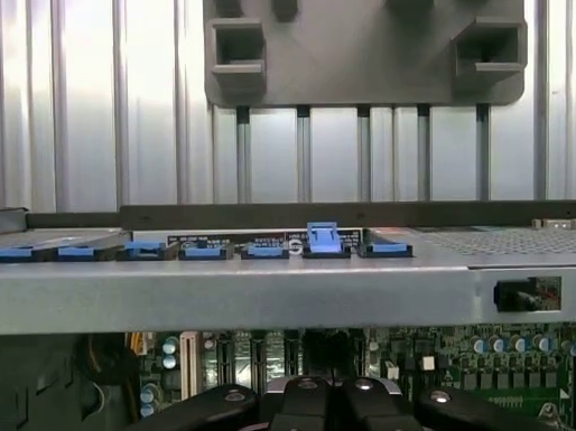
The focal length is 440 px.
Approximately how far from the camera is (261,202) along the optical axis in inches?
11.48

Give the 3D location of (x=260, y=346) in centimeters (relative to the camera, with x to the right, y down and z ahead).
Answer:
(-1.7, 8.1, 27.5)

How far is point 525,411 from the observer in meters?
0.274

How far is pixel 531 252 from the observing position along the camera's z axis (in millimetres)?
152

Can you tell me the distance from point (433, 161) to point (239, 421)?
9.27 inches

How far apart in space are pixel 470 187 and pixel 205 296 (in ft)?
0.735

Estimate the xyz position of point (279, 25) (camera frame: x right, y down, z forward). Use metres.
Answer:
(-0.005, -0.123, 0.282)

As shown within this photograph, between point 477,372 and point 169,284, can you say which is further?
point 477,372

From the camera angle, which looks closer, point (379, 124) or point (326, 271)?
point (326, 271)

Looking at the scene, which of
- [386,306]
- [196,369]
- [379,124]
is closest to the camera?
[386,306]

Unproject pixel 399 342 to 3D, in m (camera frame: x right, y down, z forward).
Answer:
(0.069, 0.079, 0.271)

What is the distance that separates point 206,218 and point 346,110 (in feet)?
0.377

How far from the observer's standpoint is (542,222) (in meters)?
0.267

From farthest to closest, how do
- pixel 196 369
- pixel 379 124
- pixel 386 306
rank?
1. pixel 379 124
2. pixel 196 369
3. pixel 386 306

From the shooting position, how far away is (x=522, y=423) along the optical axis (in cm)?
8.8

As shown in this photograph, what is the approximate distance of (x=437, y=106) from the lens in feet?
0.948

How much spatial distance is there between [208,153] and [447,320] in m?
0.207

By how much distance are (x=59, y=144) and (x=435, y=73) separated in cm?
24.9

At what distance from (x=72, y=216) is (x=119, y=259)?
0.555 feet

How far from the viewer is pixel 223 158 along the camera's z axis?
292 millimetres

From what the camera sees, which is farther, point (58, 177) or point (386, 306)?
point (58, 177)

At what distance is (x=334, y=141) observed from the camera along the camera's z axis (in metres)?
0.291

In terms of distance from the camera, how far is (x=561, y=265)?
12.3 centimetres
